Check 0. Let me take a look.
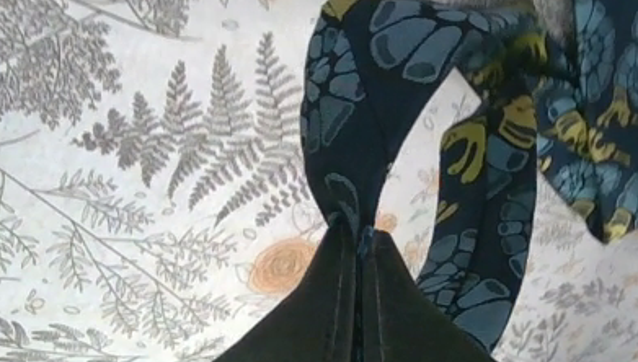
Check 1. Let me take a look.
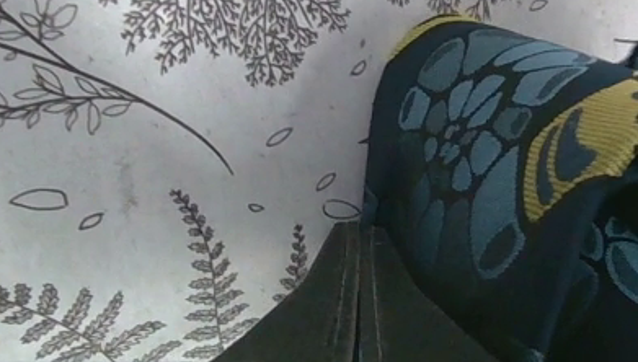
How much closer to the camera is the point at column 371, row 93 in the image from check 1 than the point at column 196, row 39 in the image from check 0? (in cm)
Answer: 13.6 centimetres
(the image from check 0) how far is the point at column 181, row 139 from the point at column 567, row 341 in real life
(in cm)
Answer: ~40.5 centimetres
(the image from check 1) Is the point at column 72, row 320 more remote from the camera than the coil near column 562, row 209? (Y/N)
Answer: Y
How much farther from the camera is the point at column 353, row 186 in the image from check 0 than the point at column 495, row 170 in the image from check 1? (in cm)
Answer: 3.4 centimetres
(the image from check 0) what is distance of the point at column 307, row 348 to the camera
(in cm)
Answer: ~8.4 centimetres
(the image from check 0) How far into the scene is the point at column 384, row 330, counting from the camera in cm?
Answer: ~8.9 centimetres
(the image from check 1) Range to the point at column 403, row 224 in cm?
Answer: ~12.9 centimetres
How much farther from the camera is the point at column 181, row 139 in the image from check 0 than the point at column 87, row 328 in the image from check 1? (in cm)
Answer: 17.5 centimetres
